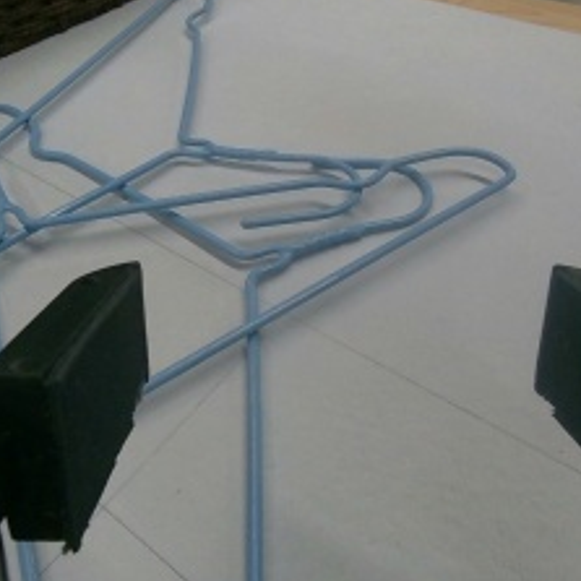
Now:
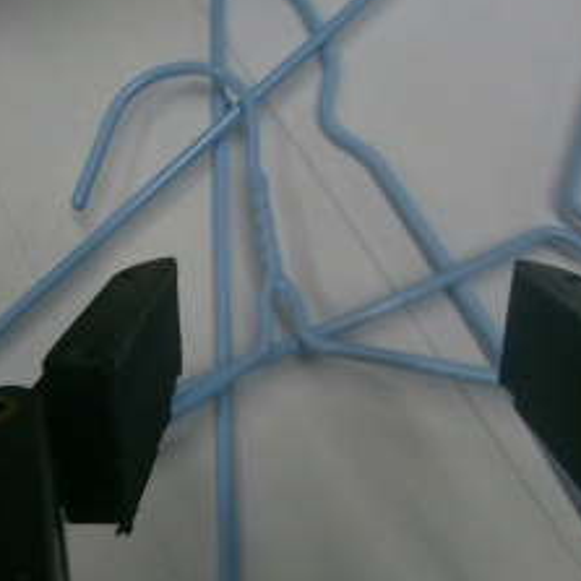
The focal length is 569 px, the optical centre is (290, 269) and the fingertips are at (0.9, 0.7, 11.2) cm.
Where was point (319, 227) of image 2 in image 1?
[35, 190]
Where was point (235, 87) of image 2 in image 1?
out of view
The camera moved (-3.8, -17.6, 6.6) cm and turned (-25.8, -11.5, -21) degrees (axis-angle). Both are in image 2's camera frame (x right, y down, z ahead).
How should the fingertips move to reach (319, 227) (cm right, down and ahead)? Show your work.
Same point in image 1: (35, 190)
Lens distortion: small
With the camera's turn undone = (35, 190) rotated by (25.8, 11.5, 21) degrees = (224, -175)
Shift in y = -175 − 227 = -402 px
Pixels from centre = -175 − 269 = -444 px
Depth = (focal length × move down − pixels from centre × move ahead) / shift = (569 × (-17.6) − (-444) × 6.6) / (-402) = (-10014.4 − (-2930.4)) / (-402) = -7084 / (-402) = 17.6 cm
Right of the camera = (x − centre x) × depth / focal length = (319 − 290) × 17.6 / 569 = 0.9 cm
Down from the camera = (y − centre y) × depth / focal length = (227 − 269) × 17.6 / 569 = -1.3 cm
From the fingertips = (right, down, depth) − fingertips = (0.9, -1.3, 17.6) − (0.9, 0.7, 11.2) = (0.0, -2.0, 6.4) cm
Would closing now pinch that exact spot? no
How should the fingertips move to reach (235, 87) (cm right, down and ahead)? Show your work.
Same point in image 1: out of view, so can't triangulate
Depth by eye ≈ 19.1 cm
Right of the camera = (x − centre x) × depth / focal length = (235 − 290) × 19.1 / 569 = -1.8 cm
Down from the camera = (y − centre y) × depth / focal length = (87 − 269) × 19.1 / 569 = -6.1 cm
From the fingertips = (right, down, depth) − fingertips = (-1.8, -6.1, 19.1) − (0.9, 0.7, 11.2) = (-2.7, -6.8, 7.9) cm
Would closing now pinch that exact spot? no
